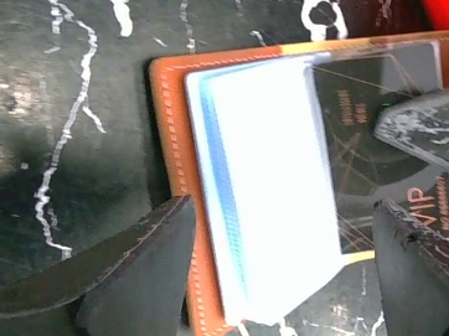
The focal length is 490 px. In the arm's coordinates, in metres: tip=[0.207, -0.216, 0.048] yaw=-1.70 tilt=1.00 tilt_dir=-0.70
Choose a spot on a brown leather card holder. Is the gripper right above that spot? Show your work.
Brown leather card holder: at (170, 169)
Going straight down, the gripper lands at: (229, 195)
Error right in the image ~ -0.019 m
Error up in the image ~ 0.010 m
Image right, in the arm's axes = (cos(yaw), sin(yaw)) = (cos(-1.70), sin(-1.70)) = (-0.129, -0.992)
Image up, in the arm's axes = (-sin(yaw), cos(yaw)) = (0.992, -0.129)
Move = error right * image right + error up * image up = -0.019 * (-0.129, -0.992) + 0.010 * (0.992, -0.129) = (0.012, 0.018) m
New position = tip + move = (0.207, -0.216) + (0.012, 0.018) = (0.219, -0.198) m
Distance to move = sqrt(0.012**2 + 0.018**2) = 0.022 m
Lined up (within 0.02 m)? 0.022 >= 0.02, so no
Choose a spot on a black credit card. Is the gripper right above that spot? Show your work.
Black credit card: at (366, 135)
Going straight down, the gripper lands at: (229, 195)
Error right in the image ~ 0.062 m
Error up in the image ~ 0.019 m
Image right, in the arm's axes = (cos(yaw), sin(yaw)) = (cos(-1.70), sin(-1.70)) = (-0.129, -0.992)
Image up, in the arm's axes = (-sin(yaw), cos(yaw)) = (0.992, -0.129)
Move = error right * image right + error up * image up = 0.062 * (-0.129, -0.992) + 0.019 * (0.992, -0.129) = (0.011, -0.064) m
New position = tip + move = (0.207, -0.216) + (0.011, -0.064) = (0.218, -0.280) m
Distance to move = sqrt(0.011**2 + (-0.064)**2) = 0.065 m
Lined up (within 0.02 m)? 0.065 >= 0.02, so no
